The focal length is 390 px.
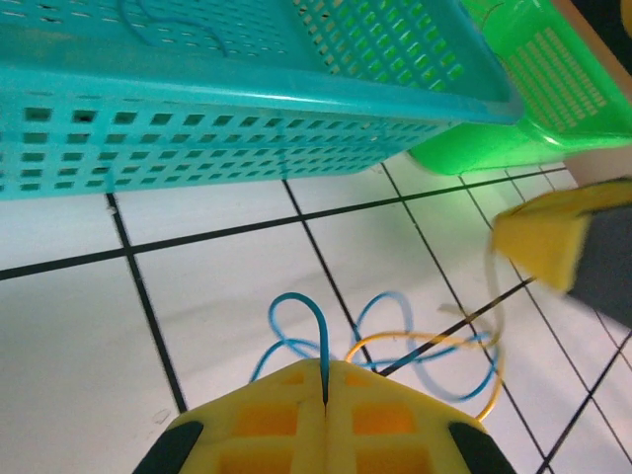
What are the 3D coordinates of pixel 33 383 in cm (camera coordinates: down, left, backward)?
(5.0, 9.7, -13.3)

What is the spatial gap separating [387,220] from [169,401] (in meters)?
0.184

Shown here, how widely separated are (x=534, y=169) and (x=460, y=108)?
38.0 centimetres

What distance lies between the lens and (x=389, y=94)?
13.7 cm

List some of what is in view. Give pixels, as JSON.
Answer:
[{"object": "yellowish strand", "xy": [414, 338]}, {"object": "blue strand", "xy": [324, 342]}]

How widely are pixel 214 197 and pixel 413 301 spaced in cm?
14.1

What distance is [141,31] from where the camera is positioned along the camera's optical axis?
0.231 meters

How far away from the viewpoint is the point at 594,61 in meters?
0.488

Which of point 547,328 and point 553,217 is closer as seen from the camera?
point 553,217

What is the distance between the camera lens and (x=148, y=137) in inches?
5.13

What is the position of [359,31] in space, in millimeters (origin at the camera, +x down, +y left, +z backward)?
(-149, -33, -278)

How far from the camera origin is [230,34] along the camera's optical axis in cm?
27.5

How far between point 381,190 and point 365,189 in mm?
16

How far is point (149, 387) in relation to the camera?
151 millimetres

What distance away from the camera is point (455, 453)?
5.6cm

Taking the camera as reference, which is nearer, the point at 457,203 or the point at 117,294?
the point at 117,294

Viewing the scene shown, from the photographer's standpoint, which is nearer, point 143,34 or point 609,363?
point 143,34

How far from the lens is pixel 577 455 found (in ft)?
0.890
